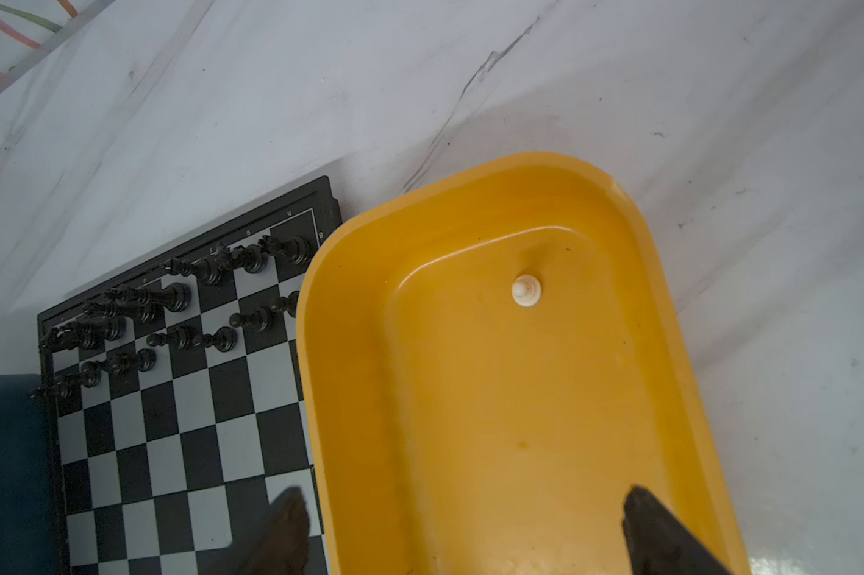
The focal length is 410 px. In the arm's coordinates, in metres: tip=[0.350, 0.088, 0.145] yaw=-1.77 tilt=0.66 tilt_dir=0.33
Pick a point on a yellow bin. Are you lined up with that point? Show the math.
Yellow bin: at (491, 415)
Spot straight below the gripper: (547, 403)
Offset right in the image: about -0.030 m
Offset up in the image: about -0.008 m
Image right, in the arm's axes = (cos(yaw), sin(yaw)) = (cos(-1.77), sin(-1.77)) = (-0.198, -0.980)
Image up, in the arm's axes = (-sin(yaw), cos(yaw)) = (0.980, -0.198)
Move = offset right * image right + offset up * image up = -0.030 * (-0.198, -0.980) + (-0.008) * (0.980, -0.198) = (-0.002, 0.031) m
New position = tip + move = (0.350, 0.088) + (-0.002, 0.031) = (0.348, 0.119) m
Length of the move = sqrt((-0.002)^2 + 0.031^2) = 0.031 m
Lined up (within 0.02 m)? 0.031 >= 0.02, so no
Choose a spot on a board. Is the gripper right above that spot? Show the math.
Board: at (182, 443)
Spot straight below the gripper: (547, 403)
Offset right in the image: about -0.248 m
Offset up in the image: about -0.040 m
Image right, in the arm's axes = (cos(yaw), sin(yaw)) = (cos(-1.77), sin(-1.77)) = (-0.198, -0.980)
Image up, in the arm's axes = (-sin(yaw), cos(yaw)) = (0.980, -0.198)
Move = offset right * image right + offset up * image up = -0.248 * (-0.198, -0.980) + (-0.040) * (0.980, -0.198) = (0.010, 0.251) m
New position = tip + move = (0.350, 0.088) + (0.010, 0.251) = (0.360, 0.339) m
Length of the move = sqrt(0.010^2 + 0.251^2) = 0.251 m
Lined up (within 0.02 m)? 0.251 >= 0.02, so no
